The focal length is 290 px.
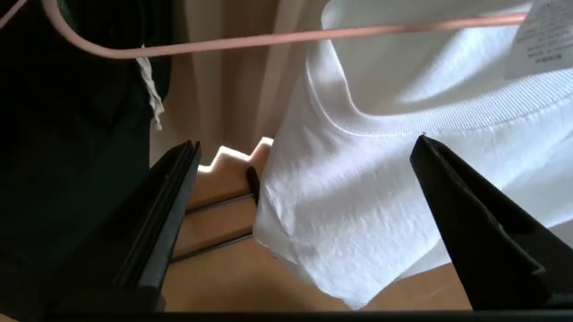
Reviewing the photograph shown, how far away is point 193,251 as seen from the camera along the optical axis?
43.57 inches

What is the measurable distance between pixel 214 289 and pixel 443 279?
96.5 centimetres

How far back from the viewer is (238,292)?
1.057m

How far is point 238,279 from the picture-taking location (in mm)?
1079

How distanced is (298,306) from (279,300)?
72 mm

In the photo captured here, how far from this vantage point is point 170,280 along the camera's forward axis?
1038mm

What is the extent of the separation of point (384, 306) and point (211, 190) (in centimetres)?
84.7

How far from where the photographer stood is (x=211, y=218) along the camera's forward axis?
1.198 m

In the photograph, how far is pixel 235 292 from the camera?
1.053 m

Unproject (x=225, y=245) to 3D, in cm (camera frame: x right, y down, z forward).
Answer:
(-22.9, 32.3, 113.4)

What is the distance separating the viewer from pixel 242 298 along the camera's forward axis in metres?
1.048

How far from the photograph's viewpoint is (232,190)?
4.164 feet

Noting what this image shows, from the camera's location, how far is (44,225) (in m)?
0.320

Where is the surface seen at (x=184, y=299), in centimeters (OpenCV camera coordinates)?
(-34.9, 48.1, 101.9)

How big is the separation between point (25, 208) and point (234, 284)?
878mm

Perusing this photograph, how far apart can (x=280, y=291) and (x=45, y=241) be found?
35.07 inches

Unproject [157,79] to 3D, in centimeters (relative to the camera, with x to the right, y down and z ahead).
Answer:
(-19.0, -12.6, 43.2)

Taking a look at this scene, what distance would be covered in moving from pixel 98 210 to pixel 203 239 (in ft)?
2.583
